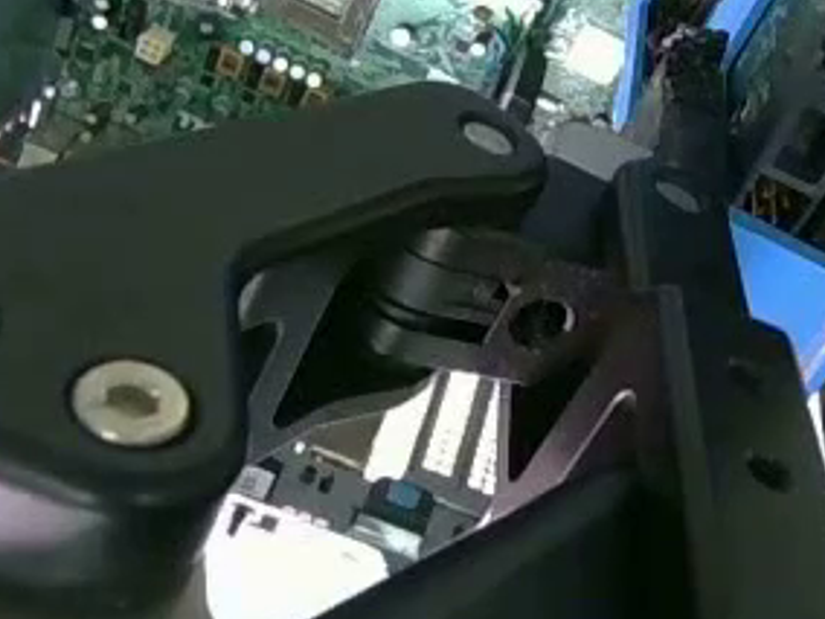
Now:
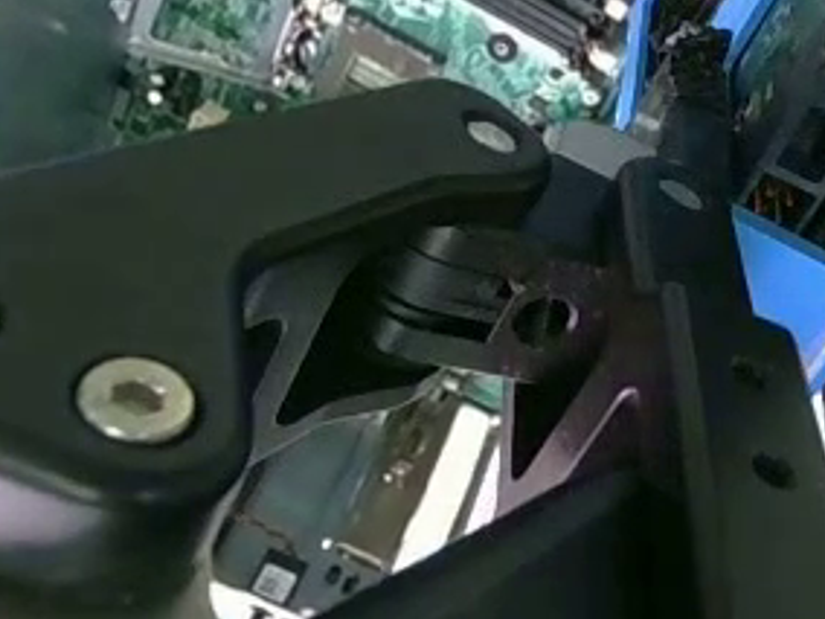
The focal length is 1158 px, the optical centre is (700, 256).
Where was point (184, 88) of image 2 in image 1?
[129, 12]
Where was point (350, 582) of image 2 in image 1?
[325, 483]
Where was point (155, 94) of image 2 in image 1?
[100, 19]
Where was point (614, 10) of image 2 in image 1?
out of view
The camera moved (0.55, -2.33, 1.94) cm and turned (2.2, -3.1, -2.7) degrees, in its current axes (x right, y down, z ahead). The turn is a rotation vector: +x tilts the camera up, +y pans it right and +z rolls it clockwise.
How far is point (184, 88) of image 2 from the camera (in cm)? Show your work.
Match in image 1: (129, 12)
Lens distortion: small
With the camera's turn undone = (129, 12) rotated by (-2.2, 3.1, 2.7) degrees = (219, 39)
Shift in y = 39 - 88 = -49 px
Pixels from centre = 39 - 256 = -217 px
Depth = (focal length · move down - pixels from centre · move ahead) / shift = (1158 · (-2.33) - (-217) · 1.94) / (-49) = (-2698.14 - (-420.98)) / (-49) = -2277.16 / (-49) = 46.5 cm
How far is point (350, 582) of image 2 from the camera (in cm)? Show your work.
Match in image 1: (325, 483)
Lens distortion: small
With the camera's turn undone = (325, 483) rotated by (-2.2, 3.1, 2.7) degrees = (379, 509)
Shift in y = 509 - 582 = -73 px
Pixels from centre = 509 - 256 = 253 px
Depth = (focal length · move down - pixels from centre · move ahead) / shift = (1158 · (-2.33) - 253 · 1.94) / (-73) = (-2698.14 - 490.82) / (-73) = -3188.96 / (-73) = 43.7 cm
